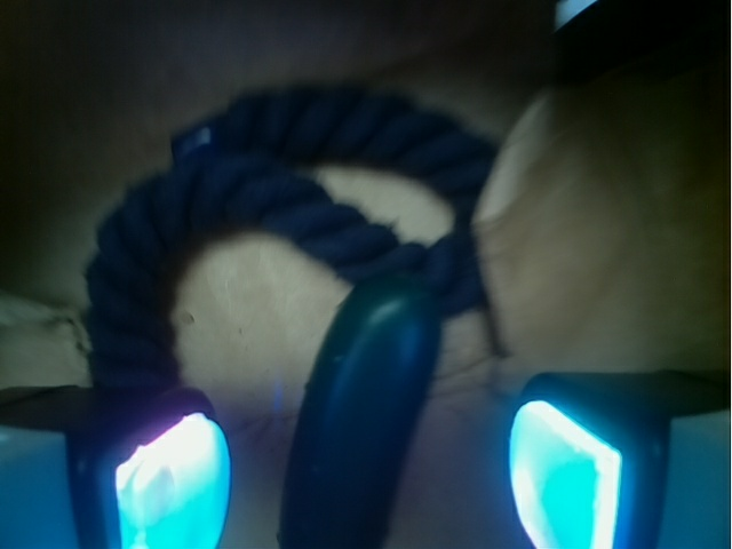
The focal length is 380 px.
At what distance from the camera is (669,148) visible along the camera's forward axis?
0.272 ft

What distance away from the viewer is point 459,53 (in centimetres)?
9.4

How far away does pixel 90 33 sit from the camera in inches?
2.85

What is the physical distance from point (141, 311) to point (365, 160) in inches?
2.58

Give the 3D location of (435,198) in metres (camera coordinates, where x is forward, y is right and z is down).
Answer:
(0.100, 0.023, -0.022)

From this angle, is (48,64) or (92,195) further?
(92,195)

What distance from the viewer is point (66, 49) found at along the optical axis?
0.073 metres

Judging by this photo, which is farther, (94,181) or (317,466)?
(94,181)

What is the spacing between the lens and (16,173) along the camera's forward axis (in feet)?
0.293

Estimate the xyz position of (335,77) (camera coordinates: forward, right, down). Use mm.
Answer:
(93, -3, -51)

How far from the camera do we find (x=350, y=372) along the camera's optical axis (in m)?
0.070

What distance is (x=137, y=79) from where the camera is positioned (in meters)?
0.083

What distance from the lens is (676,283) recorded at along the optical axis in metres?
0.090

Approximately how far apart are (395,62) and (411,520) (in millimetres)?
115

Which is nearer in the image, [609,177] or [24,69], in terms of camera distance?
[24,69]

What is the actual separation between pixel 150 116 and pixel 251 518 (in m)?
0.103

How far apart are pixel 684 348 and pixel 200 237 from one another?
13.2cm

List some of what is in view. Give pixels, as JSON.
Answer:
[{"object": "navy rope", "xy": [264, 212]}]
